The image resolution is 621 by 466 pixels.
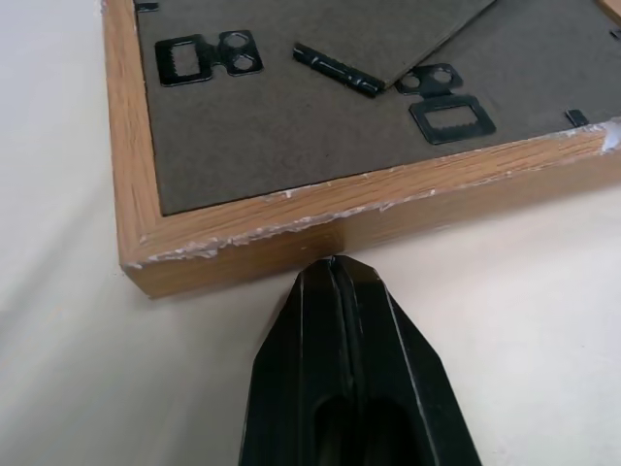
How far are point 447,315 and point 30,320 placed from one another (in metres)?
0.11

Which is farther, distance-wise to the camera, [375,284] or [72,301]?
[72,301]

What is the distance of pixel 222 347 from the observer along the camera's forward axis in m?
0.10

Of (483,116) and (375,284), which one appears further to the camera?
(483,116)

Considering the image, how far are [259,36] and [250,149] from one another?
1.85 inches

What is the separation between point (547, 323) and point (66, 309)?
0.13 m

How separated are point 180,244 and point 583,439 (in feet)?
0.33

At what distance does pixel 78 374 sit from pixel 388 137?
0.10 m

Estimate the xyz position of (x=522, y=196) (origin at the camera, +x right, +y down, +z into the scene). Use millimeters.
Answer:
(59, -10, 102)

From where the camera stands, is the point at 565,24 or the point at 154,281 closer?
the point at 154,281

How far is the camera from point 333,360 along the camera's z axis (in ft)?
0.20

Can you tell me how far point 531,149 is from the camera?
0.09 metres

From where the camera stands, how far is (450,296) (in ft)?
0.33

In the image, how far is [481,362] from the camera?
0.315ft

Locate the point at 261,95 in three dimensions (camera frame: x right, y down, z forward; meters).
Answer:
(-0.011, -0.036, 0.099)

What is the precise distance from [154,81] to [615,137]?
12.1 centimetres

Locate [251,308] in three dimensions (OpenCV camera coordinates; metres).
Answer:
(-0.014, 0.020, 0.099)

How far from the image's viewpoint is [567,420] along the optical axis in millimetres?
90

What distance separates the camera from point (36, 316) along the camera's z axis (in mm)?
99

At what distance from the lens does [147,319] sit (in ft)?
0.32

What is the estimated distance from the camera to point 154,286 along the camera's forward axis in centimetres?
8.7
